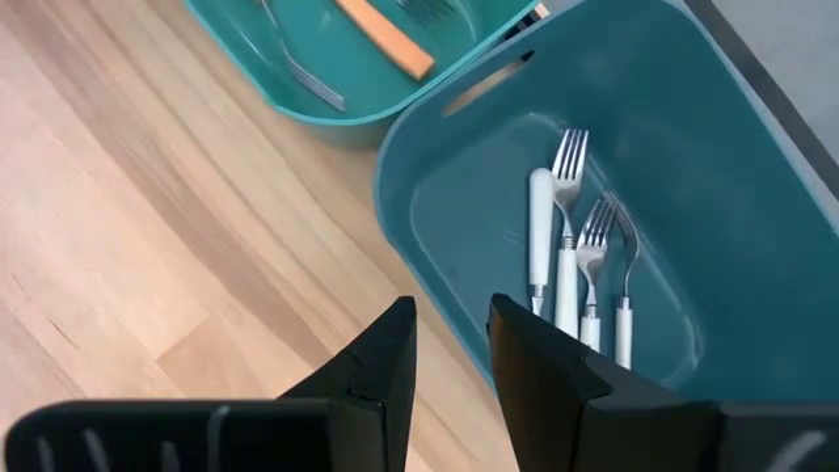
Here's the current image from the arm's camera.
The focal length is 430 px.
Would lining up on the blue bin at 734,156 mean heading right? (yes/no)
yes
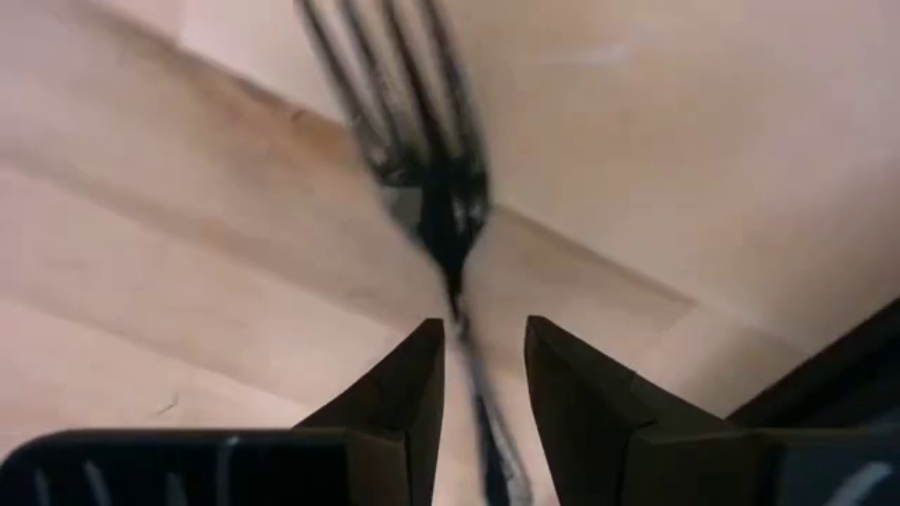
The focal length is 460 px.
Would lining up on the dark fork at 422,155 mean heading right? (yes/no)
no
